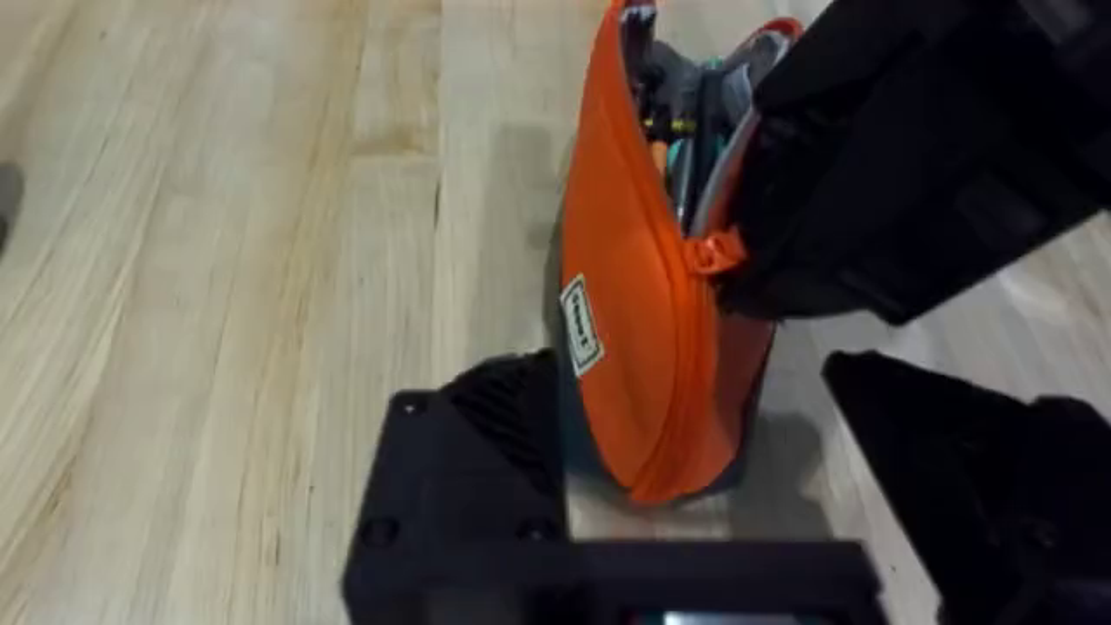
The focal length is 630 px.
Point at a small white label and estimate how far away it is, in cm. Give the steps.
Pixel: (584, 344)
Edge pixels: (570, 284), (590, 367)
Apparent size = √((590 - 570)² + (367 - 284)²) = 85 px
Physical size ≈ 3.6 cm
Distance from the camera = focal length × physical size / apparent size = 630 × 3.6 / 85 = 26.7 cm
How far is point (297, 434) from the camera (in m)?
0.261
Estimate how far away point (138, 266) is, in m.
0.294
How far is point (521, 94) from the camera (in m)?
0.371
